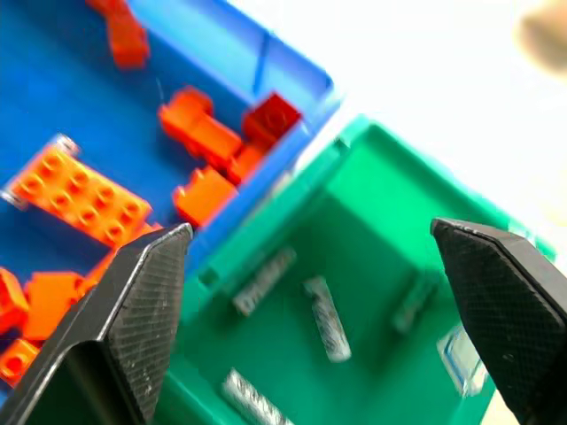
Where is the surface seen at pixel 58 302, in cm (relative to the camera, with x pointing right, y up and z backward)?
(-10.4, -4.2, -16.2)

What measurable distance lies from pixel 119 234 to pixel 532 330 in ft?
0.582

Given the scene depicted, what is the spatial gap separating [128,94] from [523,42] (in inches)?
13.97

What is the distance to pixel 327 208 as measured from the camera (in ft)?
0.709

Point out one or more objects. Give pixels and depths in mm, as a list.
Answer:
- green bin (353,266): 212 mm

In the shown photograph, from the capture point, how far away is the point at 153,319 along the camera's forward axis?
7.1 centimetres

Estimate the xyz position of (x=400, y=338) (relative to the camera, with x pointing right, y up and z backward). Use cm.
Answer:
(7.1, -7.4, -20.3)

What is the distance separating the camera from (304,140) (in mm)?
180

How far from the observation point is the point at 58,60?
0.727ft

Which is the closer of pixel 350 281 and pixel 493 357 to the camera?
pixel 493 357

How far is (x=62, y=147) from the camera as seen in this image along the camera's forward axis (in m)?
0.195

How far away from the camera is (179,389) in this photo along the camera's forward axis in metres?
0.130

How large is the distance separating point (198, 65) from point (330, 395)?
217mm

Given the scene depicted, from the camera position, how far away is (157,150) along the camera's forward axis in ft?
0.704

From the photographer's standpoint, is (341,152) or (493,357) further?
(341,152)

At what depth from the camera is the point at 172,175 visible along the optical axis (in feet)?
0.696

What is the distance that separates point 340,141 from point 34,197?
0.159m
